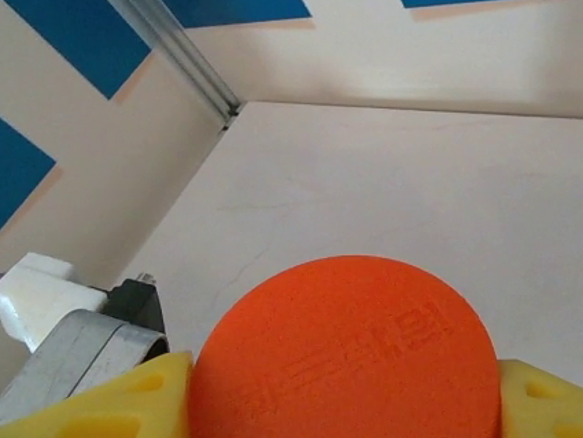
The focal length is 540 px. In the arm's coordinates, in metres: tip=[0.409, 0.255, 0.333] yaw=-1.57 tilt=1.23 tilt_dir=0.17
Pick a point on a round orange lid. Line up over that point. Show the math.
Round orange lid: pixel (347, 401)
Going straight down, the gripper lands at: (347, 391)
Offset right in the picture ≈ 0.005 m
Offset up in the picture ≈ -0.007 m
Picture right, in the arm's axes = (cos(yaw), sin(yaw)) = (cos(-1.57), sin(-1.57)) = (0.001, -1.000)
Picture up, in the arm's axes = (-sin(yaw), cos(yaw)) = (1.000, 0.001)
Move = offset right × picture right + offset up × picture up = 0.005 × (0.001, -1.000) + (-0.007) × (1.000, 0.001) = (-0.007, -0.005) m
New position = tip + move = (0.409, 0.255) + (-0.007, -0.005) = (0.402, 0.250) m
Distance to move = √((-0.007)² + (-0.005)²) = 0.009 m
Lined up before moving (within 0.02 m)? 0.009 < 0.02, so yes
